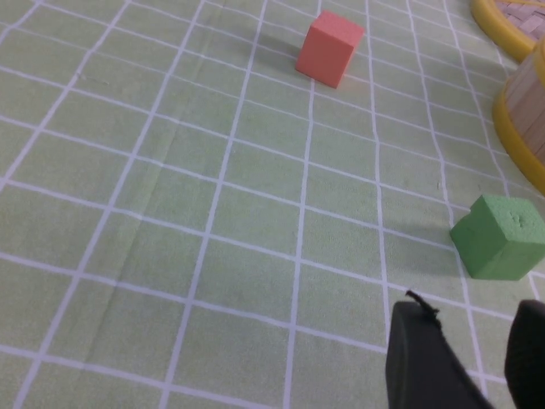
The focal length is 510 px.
If the camera wanted to lean toward the green cube near column 504, row 240, which way would it lean, left or right? right
A card covers exactly one half of the image, left or right. Which half must it be if the green cube near column 504, row 240 is hidden? right
